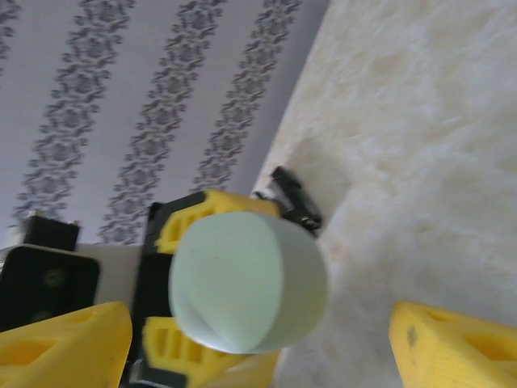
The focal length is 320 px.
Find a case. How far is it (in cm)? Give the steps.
Location: (242, 282)
Edges: (248, 212), (248, 353)
Size in pixels = 353 - 212 = 141 px
Actual size ≈ 3.8 cm
Distance from the camera = focal length × actual size / size in pixels = 320 × 3.8 / 141 = 8.6 cm
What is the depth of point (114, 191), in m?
0.581
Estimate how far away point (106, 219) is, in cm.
58.7
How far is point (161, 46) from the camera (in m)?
0.546
